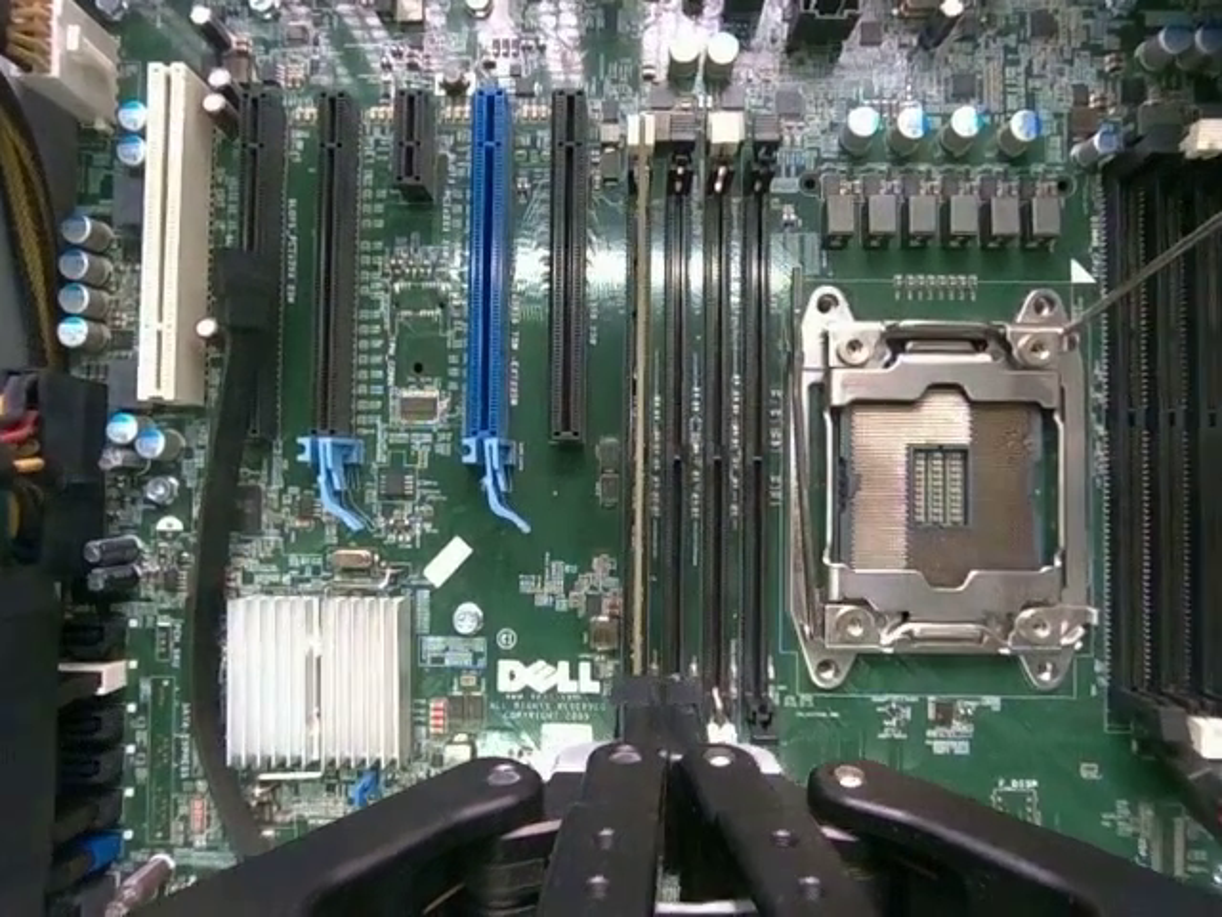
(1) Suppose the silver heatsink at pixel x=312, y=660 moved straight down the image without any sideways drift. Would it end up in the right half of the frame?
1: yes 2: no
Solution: 2
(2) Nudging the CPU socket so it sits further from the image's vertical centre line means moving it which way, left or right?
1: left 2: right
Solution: 2
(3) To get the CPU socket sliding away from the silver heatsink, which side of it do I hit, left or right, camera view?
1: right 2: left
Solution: 2
